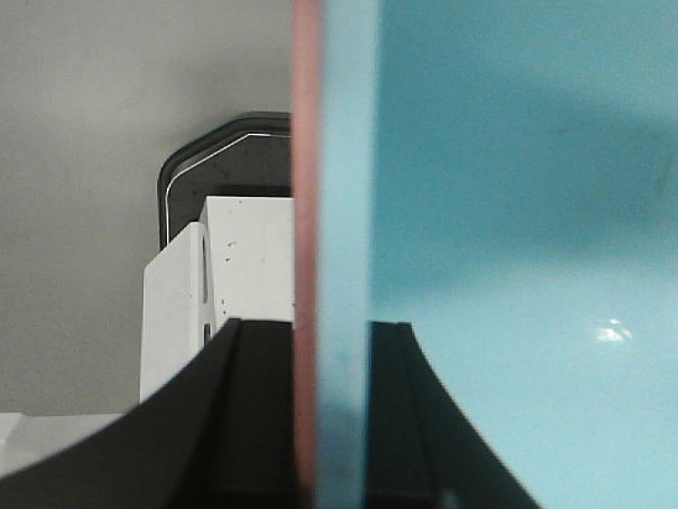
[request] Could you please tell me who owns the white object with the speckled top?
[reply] I can't tell who owns it from a photo.
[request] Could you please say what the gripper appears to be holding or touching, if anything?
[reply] Possibly the upright blue and reddish edge between its fingers, though contact isn't clear.
[request] How far away from the viewer does the black rounded casing at (x=223, y=162) sit, in centimetres?
[reply] 92.5
[request] Who's closer to the camera, the white box at (x=235, y=285) or the spot at pixel (x=673, y=86)?
[reply] spot at pixel (x=673, y=86)
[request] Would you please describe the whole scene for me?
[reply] A large, smooth light blue surface with a small bright reflection fills the right side, and a pale blue and reddish strip runs down the middle. On the left, a boxy white object with dark specks sits beside a dark object with rounded corners, against a plain grey surface. Another white object is partly visible in the lower left corner, and dark gripper parts show along the bottom.
